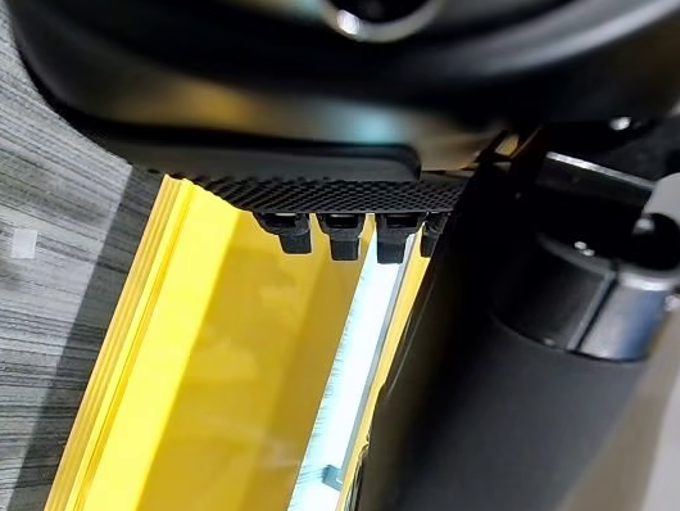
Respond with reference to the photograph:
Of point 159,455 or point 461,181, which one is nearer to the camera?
point 461,181

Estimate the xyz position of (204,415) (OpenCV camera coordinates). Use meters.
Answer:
(-0.216, 0.257, 0.618)

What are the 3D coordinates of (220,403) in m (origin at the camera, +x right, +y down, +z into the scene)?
(-0.198, 0.247, 0.639)

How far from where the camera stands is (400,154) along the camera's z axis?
64 mm

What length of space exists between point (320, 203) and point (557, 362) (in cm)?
6.2

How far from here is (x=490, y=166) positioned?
0.062m

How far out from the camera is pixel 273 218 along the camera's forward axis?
0.134m

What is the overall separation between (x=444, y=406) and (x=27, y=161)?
0.685 m

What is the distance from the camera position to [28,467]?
62.4 centimetres

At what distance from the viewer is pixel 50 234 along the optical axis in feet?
1.981

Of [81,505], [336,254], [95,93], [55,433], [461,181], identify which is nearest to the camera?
[95,93]

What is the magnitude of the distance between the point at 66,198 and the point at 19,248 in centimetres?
9.2

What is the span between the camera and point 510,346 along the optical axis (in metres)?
0.060

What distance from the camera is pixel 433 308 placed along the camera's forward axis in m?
0.071

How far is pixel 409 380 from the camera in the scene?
0.248 ft

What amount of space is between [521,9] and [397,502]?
0.090 meters

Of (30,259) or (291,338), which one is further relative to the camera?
(291,338)

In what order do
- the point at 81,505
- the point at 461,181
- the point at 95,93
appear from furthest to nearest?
the point at 81,505, the point at 461,181, the point at 95,93

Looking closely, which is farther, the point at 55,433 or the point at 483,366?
the point at 55,433

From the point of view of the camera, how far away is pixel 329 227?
0.477 feet

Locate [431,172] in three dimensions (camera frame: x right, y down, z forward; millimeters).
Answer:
(18, -16, 75)

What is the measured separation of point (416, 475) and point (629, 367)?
4.5 centimetres

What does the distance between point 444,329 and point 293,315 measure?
693mm
